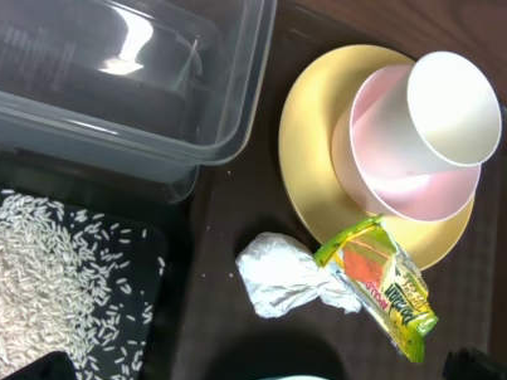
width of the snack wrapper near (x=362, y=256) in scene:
5 cm
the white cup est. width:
9 cm
